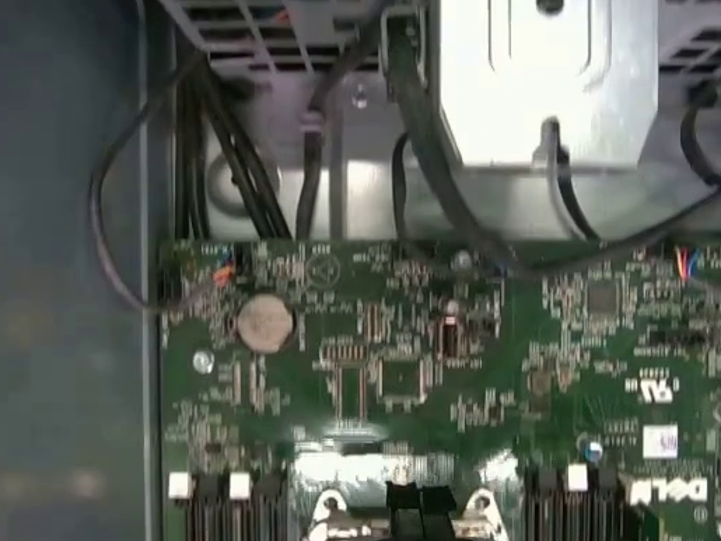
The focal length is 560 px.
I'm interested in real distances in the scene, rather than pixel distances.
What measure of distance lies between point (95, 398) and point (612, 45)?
0.168 metres

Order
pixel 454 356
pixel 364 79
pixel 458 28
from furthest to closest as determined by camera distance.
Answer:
pixel 364 79, pixel 454 356, pixel 458 28

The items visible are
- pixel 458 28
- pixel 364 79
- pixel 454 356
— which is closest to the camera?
pixel 458 28

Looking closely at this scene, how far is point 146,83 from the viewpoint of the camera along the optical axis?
0.664 feet

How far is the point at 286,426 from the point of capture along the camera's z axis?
0.205 metres

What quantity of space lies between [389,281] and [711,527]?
0.503ft

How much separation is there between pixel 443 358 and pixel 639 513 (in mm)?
84

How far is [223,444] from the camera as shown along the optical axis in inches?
8.09

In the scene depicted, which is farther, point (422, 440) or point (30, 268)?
point (422, 440)

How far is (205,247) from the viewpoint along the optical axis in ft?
0.683

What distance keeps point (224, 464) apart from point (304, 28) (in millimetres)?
154

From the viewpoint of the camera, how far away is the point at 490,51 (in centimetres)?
12.2

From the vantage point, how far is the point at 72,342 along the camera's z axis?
6.15 inches

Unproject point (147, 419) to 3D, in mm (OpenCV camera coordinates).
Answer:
(-77, 54, 200)

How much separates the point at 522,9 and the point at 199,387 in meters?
0.162

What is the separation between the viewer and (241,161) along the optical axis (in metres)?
0.216

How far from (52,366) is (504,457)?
151 millimetres

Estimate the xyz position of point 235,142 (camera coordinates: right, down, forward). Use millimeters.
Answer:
(-47, -48, 214)

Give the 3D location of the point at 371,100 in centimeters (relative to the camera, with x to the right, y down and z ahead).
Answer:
(0.5, -6.6, 21.8)

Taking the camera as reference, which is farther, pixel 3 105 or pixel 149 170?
pixel 149 170

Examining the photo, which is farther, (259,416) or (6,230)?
(259,416)

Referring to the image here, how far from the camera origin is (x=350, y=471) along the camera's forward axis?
0.203 meters

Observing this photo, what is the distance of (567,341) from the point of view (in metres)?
0.201
